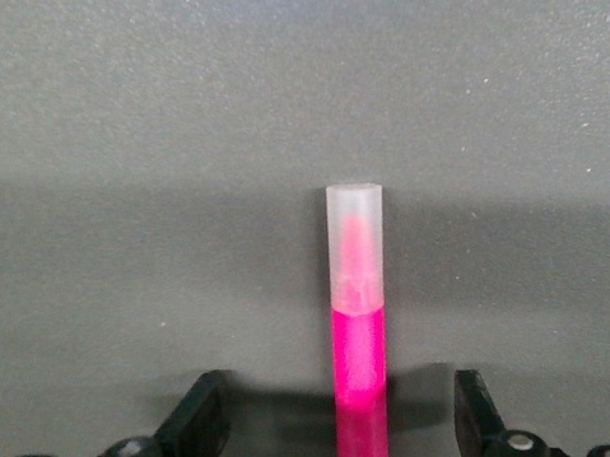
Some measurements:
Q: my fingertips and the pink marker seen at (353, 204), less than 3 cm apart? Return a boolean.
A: false
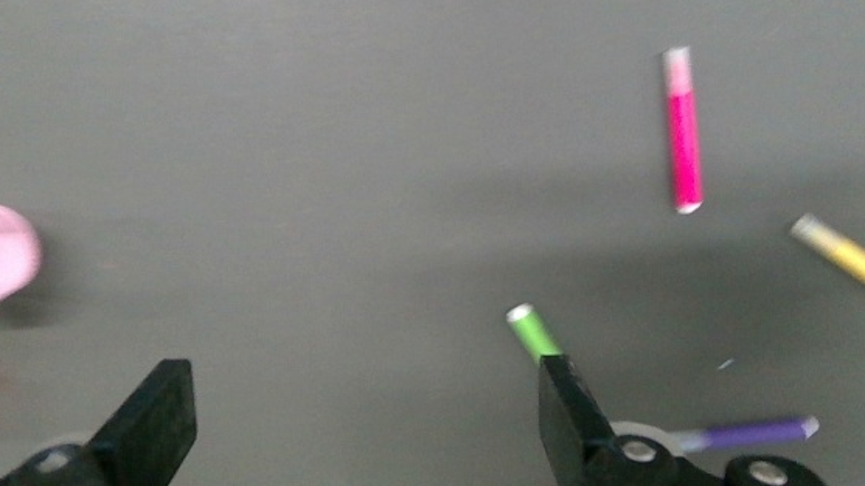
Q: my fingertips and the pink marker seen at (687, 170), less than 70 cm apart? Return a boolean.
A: true
